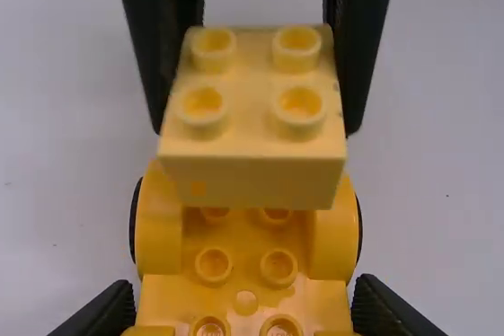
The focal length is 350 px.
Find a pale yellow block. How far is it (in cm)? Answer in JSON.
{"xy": [252, 123], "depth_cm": 6.3}
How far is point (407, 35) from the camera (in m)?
0.191
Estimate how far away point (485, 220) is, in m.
0.124
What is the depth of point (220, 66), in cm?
7.0
